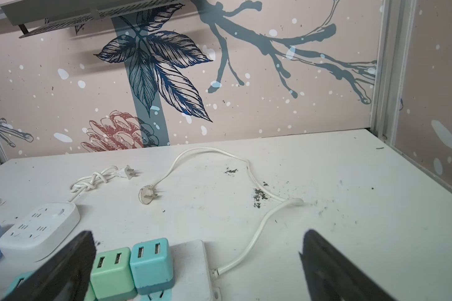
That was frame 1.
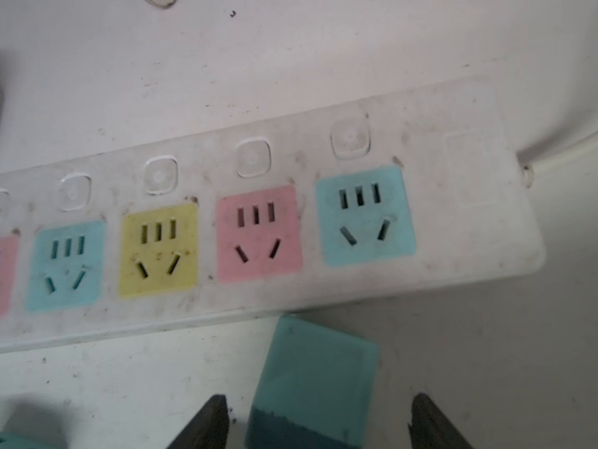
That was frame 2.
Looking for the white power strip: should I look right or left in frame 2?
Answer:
right
